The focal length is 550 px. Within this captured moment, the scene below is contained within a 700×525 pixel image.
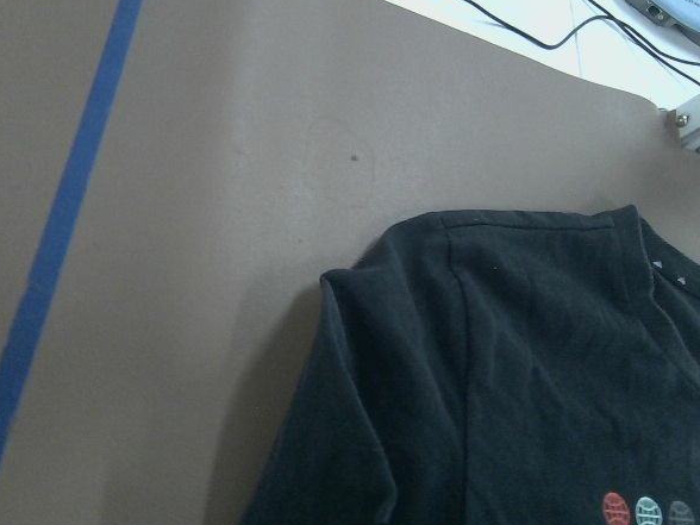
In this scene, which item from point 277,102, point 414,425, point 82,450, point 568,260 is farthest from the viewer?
point 568,260

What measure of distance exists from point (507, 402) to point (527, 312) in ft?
0.166

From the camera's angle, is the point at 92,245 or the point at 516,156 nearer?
the point at 92,245

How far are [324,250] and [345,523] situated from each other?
0.116 metres

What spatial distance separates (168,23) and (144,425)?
188mm

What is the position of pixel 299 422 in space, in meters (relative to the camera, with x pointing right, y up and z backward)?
(-0.020, -0.064, -0.224)

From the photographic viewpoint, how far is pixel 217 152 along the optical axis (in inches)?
9.94

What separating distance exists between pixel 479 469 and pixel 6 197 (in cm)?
22.5

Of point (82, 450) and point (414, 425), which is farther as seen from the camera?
point (414, 425)

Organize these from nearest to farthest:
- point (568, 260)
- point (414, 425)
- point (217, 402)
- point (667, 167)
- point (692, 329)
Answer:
point (217, 402)
point (414, 425)
point (568, 260)
point (692, 329)
point (667, 167)

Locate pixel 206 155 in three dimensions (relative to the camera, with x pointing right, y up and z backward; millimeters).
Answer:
(-65, 49, -250)

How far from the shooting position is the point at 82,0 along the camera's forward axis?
251 millimetres

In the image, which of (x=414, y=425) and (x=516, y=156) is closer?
(x=414, y=425)

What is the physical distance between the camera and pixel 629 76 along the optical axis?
605 millimetres

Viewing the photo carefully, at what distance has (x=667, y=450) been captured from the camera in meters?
0.297

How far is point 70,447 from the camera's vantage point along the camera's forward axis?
0.190m

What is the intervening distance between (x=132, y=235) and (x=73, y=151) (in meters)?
0.043

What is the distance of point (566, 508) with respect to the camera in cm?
25.4

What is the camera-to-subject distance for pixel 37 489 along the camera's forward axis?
0.182 m

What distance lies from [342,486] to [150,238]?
127 mm

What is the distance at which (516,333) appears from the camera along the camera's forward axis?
0.919 feet

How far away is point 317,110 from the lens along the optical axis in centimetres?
28.4

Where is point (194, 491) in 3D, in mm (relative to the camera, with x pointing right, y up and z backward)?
(-57, -84, -202)
